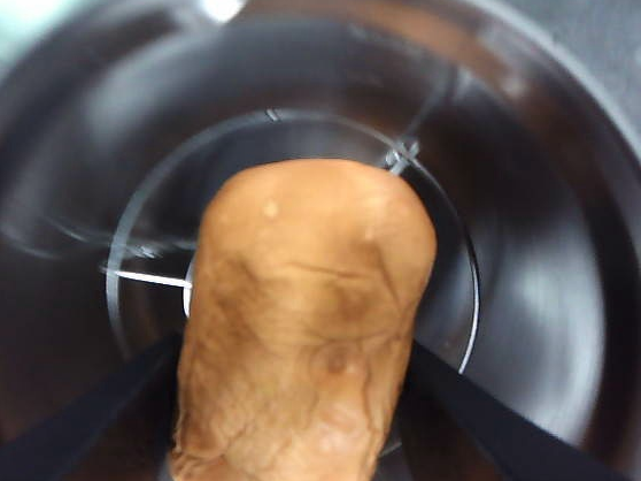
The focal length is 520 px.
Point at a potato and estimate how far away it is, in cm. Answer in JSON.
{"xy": [302, 336], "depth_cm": 8.6}
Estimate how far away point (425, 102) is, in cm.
16.9
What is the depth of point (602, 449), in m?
0.127
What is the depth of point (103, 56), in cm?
14.8
